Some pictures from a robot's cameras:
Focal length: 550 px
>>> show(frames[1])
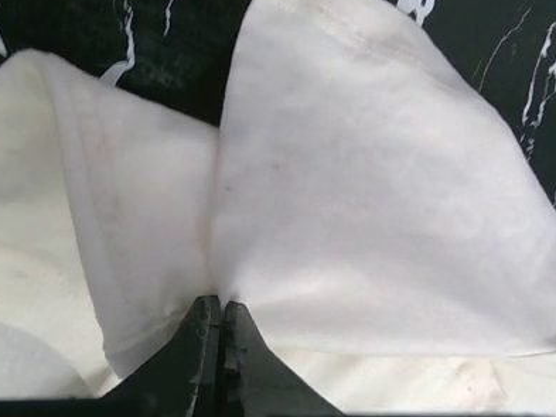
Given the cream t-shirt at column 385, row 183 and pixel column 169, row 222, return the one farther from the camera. the cream t-shirt at column 385, row 183
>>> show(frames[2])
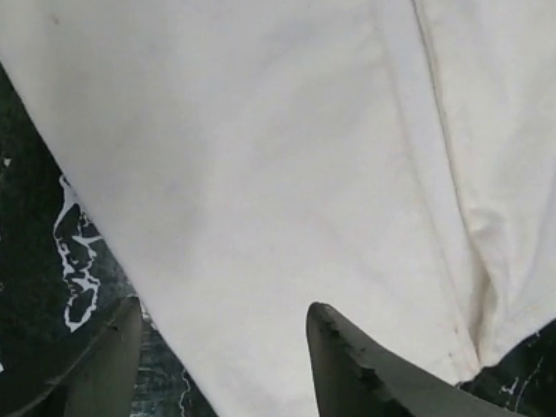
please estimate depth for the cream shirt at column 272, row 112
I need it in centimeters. 20.8 cm
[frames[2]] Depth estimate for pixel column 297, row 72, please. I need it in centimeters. 20.8 cm
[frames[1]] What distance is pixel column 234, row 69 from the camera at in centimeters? 18.4 cm
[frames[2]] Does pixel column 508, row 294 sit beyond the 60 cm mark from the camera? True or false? false
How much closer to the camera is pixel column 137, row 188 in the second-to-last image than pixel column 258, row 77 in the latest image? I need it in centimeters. 3.7 cm
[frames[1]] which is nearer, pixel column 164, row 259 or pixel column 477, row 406 pixel column 164, row 259
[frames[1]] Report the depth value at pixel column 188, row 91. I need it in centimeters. 18.6 cm
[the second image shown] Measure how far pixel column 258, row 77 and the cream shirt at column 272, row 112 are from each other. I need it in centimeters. 1.4 cm
